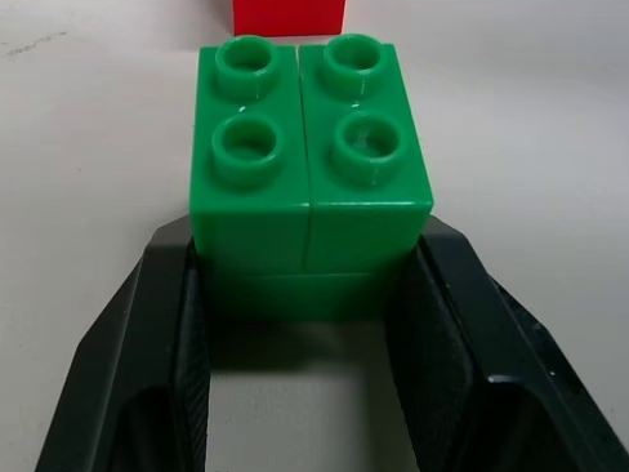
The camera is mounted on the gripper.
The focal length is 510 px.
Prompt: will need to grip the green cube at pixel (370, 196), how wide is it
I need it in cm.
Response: approx. 1.6cm

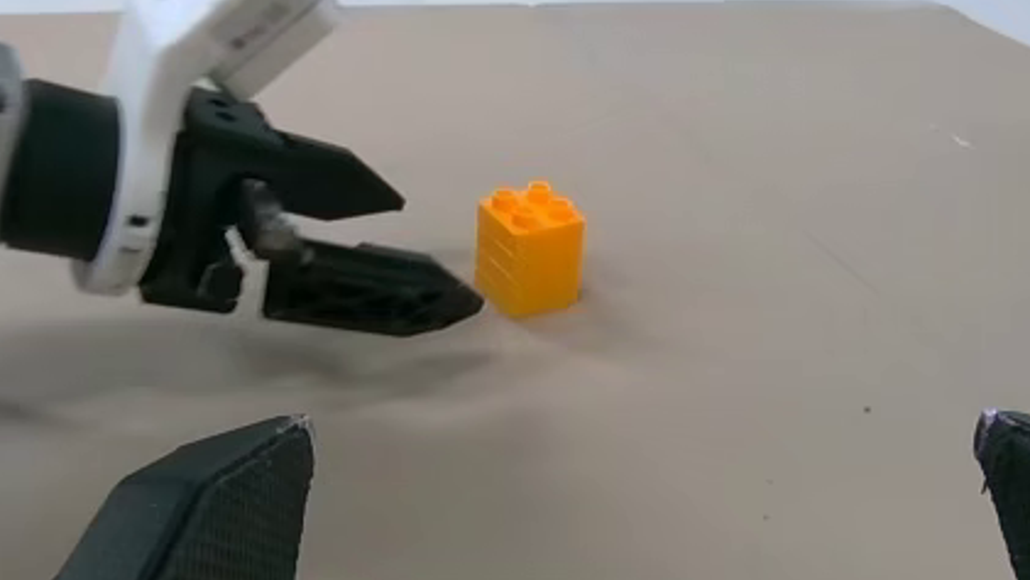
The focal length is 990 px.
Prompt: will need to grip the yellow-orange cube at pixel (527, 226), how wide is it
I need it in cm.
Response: approx. 3.9cm

